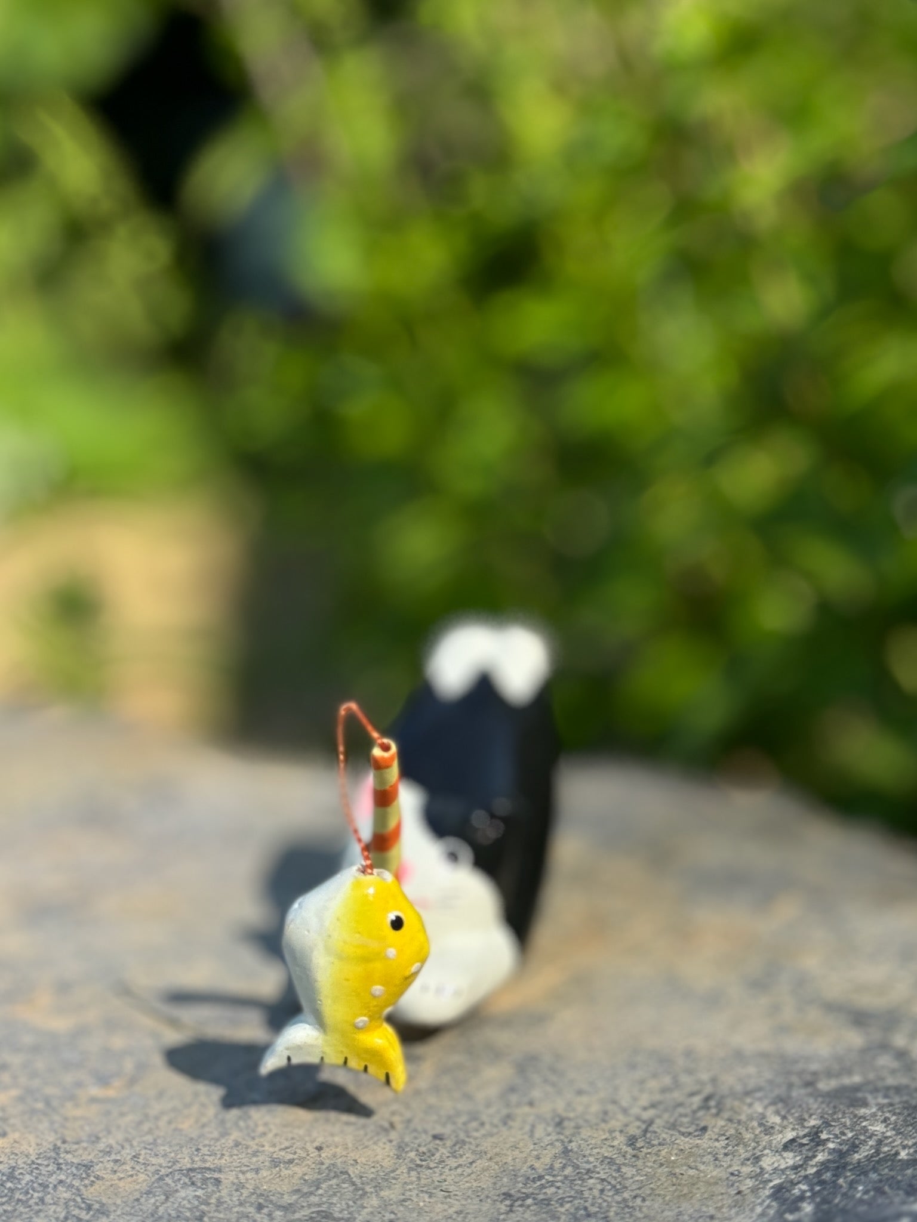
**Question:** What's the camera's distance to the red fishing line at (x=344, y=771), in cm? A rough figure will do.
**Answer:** 37 centimetres

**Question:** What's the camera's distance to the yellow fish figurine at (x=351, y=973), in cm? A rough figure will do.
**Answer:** 37 centimetres

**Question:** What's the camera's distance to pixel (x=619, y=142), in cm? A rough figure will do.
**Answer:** 55 centimetres

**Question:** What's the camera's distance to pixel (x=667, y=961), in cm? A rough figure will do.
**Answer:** 46 centimetres

